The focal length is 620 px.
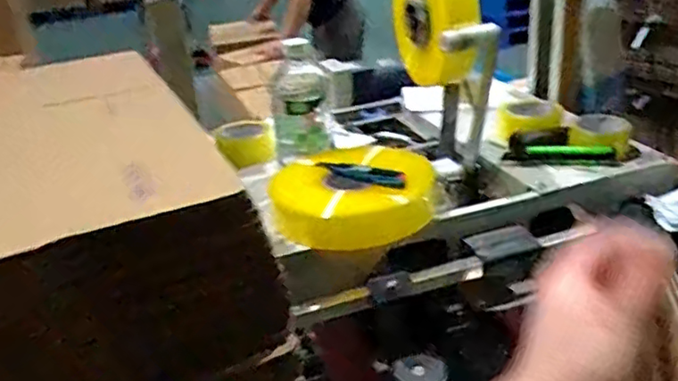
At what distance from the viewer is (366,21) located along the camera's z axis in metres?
2.621

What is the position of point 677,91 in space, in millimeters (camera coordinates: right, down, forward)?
(649, -190, 1183)

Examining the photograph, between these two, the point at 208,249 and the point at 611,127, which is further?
the point at 611,127

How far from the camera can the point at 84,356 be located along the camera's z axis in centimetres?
41.6

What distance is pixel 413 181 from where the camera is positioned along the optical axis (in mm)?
835

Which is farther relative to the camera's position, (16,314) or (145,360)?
(145,360)

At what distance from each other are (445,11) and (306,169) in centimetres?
29.0

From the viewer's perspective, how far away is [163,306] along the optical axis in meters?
0.431

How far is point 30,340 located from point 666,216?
82.0 centimetres

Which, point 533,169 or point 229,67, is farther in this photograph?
point 229,67

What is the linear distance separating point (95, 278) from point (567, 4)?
103.5 centimetres

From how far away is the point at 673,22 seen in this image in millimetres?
1151

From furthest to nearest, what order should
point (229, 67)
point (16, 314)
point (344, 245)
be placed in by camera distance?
point (229, 67) > point (344, 245) > point (16, 314)

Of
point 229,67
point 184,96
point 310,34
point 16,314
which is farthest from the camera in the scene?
point 310,34

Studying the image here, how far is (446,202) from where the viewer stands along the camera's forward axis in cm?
100.5

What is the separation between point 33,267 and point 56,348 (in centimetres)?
6.5

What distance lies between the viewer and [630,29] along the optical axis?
3.857 ft

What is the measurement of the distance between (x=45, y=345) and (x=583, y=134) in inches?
33.88

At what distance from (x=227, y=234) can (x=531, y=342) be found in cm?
21.0

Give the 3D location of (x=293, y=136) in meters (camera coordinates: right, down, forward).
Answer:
(-0.070, -0.083, 0.947)

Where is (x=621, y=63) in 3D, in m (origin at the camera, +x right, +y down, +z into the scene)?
(0.548, -0.246, 1.199)

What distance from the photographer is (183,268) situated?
425mm

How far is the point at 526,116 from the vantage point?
1032mm
